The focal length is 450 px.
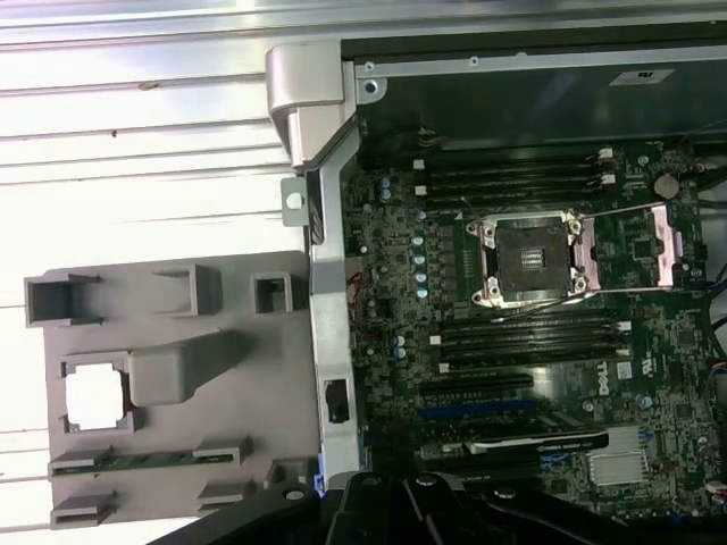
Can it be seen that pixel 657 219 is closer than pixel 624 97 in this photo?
No

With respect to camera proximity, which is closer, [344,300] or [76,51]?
[344,300]

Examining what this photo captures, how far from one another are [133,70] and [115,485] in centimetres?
34.3

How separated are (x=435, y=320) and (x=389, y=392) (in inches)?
2.66

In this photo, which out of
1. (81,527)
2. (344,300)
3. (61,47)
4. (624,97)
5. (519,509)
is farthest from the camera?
(61,47)

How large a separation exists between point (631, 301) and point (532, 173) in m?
0.132

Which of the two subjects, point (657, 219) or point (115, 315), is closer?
point (657, 219)

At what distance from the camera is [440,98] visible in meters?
0.251

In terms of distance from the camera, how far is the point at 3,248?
36.9cm

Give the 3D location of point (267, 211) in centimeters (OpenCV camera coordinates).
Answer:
(-8.0, -5.5, 37.5)

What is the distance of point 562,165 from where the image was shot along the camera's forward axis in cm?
36.3

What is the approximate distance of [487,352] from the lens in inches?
14.00

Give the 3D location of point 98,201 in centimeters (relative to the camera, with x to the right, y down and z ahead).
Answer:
(-22.2, -6.4, 37.2)

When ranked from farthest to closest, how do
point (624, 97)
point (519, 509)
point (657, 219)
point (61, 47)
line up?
point (61, 47), point (657, 219), point (624, 97), point (519, 509)

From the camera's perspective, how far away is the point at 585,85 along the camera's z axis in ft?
0.841

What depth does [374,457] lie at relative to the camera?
0.349 m

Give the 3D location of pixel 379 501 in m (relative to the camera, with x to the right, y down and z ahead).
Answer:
(0.004, 0.050, 0.100)

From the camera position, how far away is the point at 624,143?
0.367 m

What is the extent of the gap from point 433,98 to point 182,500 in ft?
1.157

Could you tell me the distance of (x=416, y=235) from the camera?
14.00 inches

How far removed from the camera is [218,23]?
1.247 feet

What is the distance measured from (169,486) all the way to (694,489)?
42.2cm
